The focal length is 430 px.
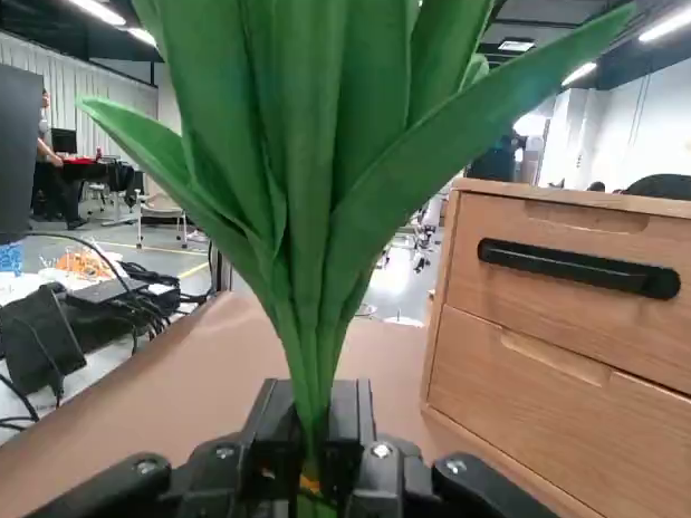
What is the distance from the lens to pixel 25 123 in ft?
2.564

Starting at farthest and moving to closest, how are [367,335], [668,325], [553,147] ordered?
[553,147] → [367,335] → [668,325]

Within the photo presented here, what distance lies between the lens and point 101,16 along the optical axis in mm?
5976

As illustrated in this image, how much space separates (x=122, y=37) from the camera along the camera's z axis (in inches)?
248.86

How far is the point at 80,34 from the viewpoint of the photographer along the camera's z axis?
6.258m

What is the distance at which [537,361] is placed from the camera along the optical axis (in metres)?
0.474

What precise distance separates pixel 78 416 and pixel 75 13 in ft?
24.987

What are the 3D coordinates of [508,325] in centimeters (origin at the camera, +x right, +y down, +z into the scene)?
(19.0, 7.8, 50.1)

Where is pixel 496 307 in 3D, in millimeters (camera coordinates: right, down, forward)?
(180, 58, 514)

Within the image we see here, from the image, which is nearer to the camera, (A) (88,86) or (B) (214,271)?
(B) (214,271)

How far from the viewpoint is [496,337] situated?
51.5cm

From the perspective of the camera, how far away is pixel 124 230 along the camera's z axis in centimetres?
570.0

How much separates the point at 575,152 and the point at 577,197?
734.4 centimetres

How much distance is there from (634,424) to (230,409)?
457 millimetres

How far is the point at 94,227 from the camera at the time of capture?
223.83 inches

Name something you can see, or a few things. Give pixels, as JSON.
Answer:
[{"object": "green stems", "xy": [310, 386]}]

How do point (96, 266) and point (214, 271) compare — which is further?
point (214, 271)

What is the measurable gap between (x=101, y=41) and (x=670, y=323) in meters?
7.780
